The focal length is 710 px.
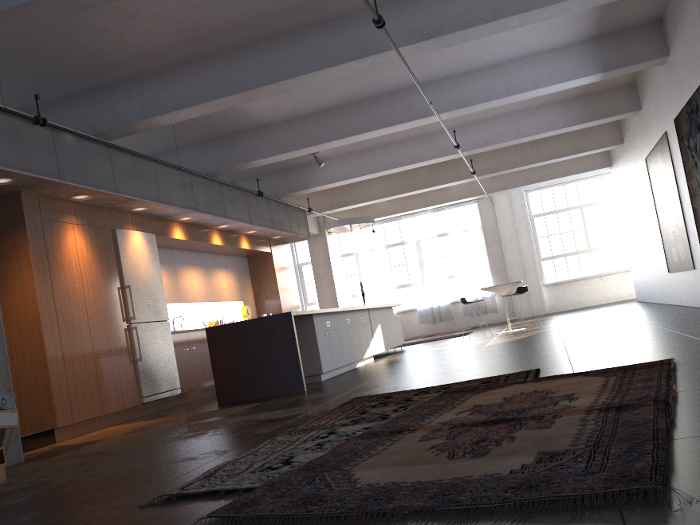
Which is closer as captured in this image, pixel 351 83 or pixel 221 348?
pixel 221 348

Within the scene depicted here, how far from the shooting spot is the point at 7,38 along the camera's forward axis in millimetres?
6917

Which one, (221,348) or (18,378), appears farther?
(221,348)

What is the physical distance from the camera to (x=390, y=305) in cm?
1363

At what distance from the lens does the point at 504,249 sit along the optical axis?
21.1 metres

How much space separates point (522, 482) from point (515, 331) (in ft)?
38.2

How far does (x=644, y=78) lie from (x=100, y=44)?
8.47 m

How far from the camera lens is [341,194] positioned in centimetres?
1677

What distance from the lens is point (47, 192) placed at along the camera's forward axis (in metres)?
7.88

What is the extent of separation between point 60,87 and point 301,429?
5614mm

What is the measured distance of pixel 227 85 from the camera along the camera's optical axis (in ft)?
26.5

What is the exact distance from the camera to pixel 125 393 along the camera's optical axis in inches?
341

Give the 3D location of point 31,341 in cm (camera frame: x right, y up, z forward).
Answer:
(-339, -84, 754)

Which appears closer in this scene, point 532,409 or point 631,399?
point 631,399

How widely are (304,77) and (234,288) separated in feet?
21.3

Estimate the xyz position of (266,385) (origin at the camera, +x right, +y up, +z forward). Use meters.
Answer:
(-1.00, -1.48, 8.42)

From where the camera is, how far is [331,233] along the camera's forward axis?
14732mm

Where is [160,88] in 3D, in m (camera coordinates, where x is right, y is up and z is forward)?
(-2.20, 2.03, 8.31)

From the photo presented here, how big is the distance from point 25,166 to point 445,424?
208 inches

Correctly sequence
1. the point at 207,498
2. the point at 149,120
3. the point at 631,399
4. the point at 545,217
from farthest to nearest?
the point at 545,217
the point at 149,120
the point at 631,399
the point at 207,498

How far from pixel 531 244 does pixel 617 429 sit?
18636 millimetres

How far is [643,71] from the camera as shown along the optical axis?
11.5 metres

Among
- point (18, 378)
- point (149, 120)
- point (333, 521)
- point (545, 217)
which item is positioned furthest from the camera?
point (545, 217)
